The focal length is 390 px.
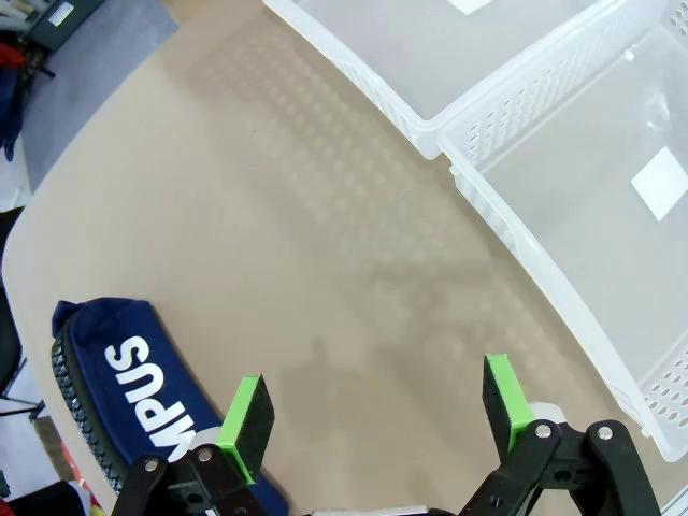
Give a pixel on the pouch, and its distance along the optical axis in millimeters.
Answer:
(141,399), 238 millimeters

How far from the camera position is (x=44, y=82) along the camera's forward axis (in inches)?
68.10

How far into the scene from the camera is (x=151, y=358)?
0.260 meters

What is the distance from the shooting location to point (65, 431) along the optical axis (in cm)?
30.1

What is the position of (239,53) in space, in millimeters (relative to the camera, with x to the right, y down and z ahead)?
(-92, -181, 293)

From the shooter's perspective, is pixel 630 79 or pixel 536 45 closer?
pixel 536 45

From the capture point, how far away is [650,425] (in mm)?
139

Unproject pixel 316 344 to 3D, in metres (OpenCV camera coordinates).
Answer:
(-0.020, 0.053, 0.254)

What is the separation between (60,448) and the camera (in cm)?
121.5

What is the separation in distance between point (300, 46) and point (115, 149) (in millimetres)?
196

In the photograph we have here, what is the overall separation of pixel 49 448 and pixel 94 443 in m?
1.696

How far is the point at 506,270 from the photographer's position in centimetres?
23.3

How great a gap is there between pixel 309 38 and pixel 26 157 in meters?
2.463

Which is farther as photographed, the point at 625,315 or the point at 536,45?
the point at 625,315

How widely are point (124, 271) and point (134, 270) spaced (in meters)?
0.013

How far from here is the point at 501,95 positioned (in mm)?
176

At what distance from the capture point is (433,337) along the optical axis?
0.239 metres

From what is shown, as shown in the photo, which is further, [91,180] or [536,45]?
[91,180]
